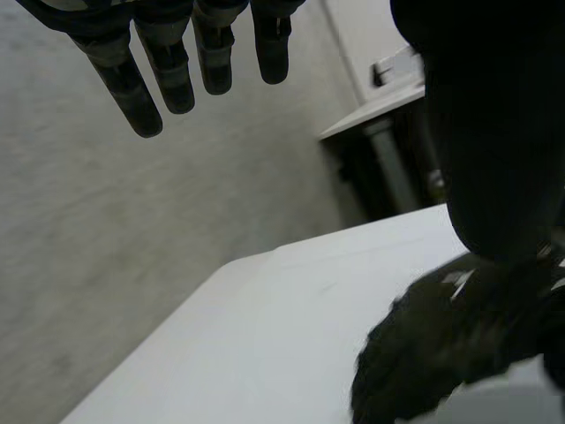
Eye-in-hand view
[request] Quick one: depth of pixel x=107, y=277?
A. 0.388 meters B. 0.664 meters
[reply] B
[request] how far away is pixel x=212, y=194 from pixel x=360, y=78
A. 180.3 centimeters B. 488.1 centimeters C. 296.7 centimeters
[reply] A
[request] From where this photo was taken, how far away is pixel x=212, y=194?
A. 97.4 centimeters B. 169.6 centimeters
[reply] A
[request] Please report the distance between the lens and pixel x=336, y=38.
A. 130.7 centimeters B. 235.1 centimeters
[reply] B
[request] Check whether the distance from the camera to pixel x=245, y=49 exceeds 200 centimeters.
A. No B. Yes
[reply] A
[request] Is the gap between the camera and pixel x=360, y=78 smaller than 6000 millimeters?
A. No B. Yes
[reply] B
